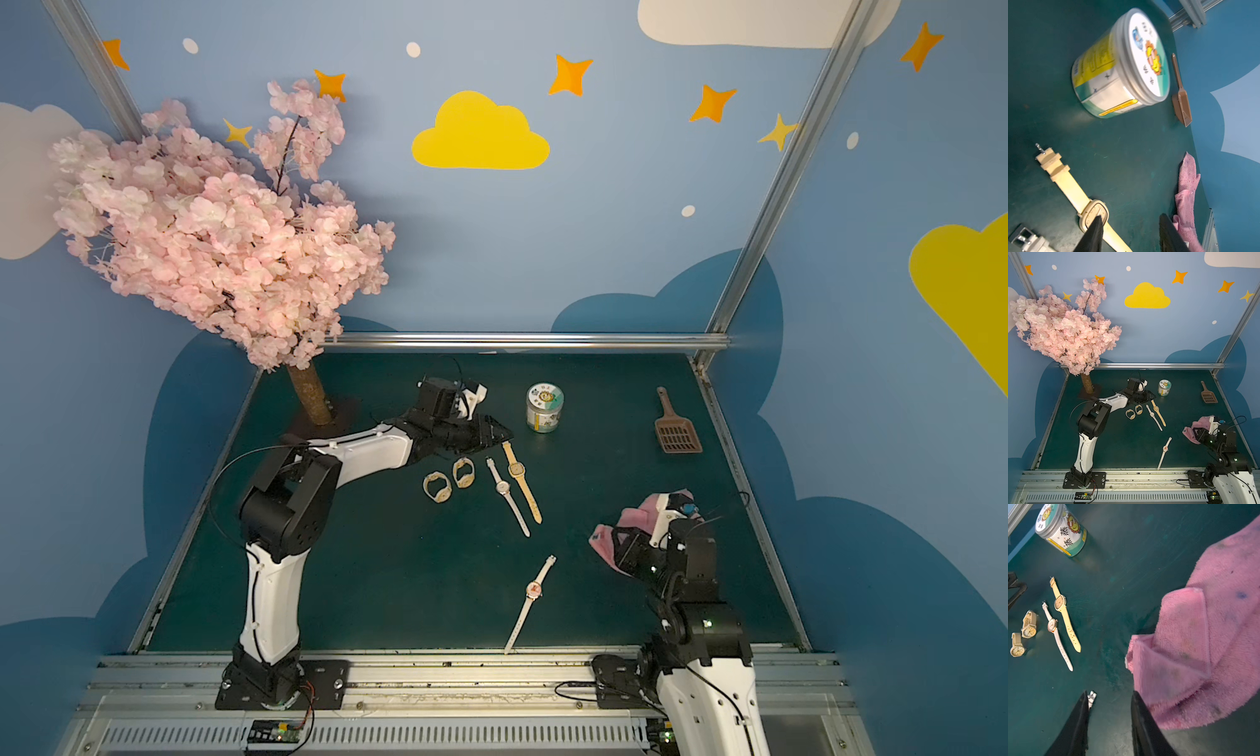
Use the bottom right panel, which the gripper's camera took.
farther item, pixel (1113, 681) vs the cloth at (1211, 635): Pixel (1113, 681).
camera range to pixel (1131, 630): 23.1 centimetres.
proximity winner pixel (1040, 720) vs pixel (1239, 664): Pixel (1239, 664).
distance camera to pixel (1193, 645): 17.2 centimetres.
lens-to-pixel (1208, 634) distance: 16.9 centimetres.
